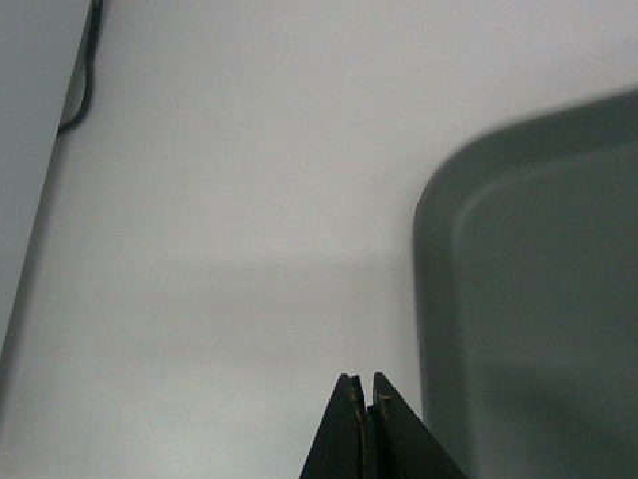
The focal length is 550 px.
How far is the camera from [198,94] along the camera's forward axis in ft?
0.841

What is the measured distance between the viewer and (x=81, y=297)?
0.227m

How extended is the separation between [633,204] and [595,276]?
2.6 cm

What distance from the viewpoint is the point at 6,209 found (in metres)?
0.231

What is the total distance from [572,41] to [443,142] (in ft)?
0.191

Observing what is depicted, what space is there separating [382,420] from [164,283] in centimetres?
15.0

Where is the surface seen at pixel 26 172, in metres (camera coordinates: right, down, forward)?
(-0.130, -0.030, 0.244)

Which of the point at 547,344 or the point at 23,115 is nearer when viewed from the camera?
the point at 547,344

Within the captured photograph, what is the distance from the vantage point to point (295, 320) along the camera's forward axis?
0.191 m

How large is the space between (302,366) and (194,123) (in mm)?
126

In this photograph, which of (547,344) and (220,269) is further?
(220,269)

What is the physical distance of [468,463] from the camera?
0.152 meters

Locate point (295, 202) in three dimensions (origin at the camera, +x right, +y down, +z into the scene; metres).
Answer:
(-0.009, -0.014, 0.212)

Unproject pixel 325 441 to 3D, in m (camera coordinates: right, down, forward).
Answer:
(0.001, 0.030, 0.079)

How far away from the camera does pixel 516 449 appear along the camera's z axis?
5.89 inches

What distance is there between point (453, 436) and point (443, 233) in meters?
0.065

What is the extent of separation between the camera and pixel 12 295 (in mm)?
229

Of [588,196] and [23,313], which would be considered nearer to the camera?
[588,196]

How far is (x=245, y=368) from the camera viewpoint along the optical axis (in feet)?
0.621

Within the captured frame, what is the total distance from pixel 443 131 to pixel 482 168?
0.025 meters

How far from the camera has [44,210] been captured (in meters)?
0.257
